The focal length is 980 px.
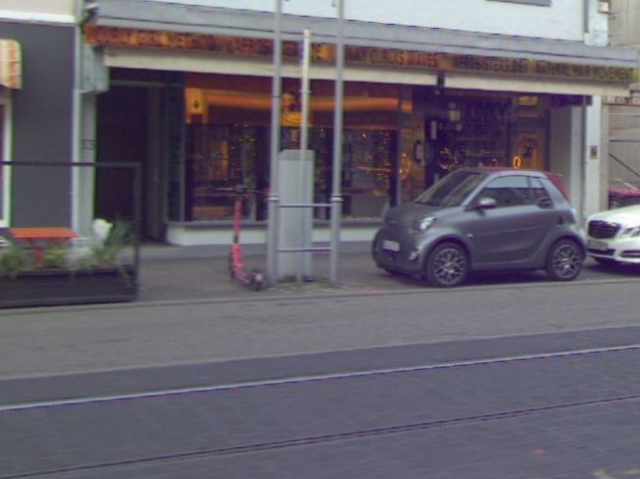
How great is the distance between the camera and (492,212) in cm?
1303

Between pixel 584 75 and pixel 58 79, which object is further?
pixel 584 75

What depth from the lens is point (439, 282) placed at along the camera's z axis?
1264 centimetres

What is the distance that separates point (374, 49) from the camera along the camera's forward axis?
15060 millimetres

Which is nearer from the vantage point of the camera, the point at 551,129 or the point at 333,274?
the point at 333,274

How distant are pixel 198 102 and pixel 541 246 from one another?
5.90 meters

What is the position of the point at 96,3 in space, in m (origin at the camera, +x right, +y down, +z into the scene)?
(-2.95, -3.07, 13.68)

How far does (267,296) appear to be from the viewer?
11309mm

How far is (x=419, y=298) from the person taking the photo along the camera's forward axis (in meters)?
11.0

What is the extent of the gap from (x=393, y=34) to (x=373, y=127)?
7.91 feet

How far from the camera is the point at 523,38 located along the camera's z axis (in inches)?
631

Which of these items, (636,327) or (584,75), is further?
(584,75)

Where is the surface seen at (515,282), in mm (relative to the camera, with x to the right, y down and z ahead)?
(2536, 550, 12571)

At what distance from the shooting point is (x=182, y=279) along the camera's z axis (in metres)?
12.7

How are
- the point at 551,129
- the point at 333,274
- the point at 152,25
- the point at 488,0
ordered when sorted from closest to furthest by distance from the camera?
the point at 333,274, the point at 152,25, the point at 488,0, the point at 551,129

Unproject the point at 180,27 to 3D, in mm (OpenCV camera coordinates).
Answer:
(-1905, -2865, 14055)

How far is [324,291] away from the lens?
38.6 feet

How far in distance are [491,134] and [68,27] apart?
361 inches

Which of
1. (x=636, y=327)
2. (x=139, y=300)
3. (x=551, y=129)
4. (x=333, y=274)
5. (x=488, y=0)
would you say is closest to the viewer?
(x=636, y=327)

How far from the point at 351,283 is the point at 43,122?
568 cm

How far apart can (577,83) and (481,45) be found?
2.10 metres

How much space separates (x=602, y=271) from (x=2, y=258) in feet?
25.3

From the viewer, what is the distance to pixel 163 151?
16.3 metres
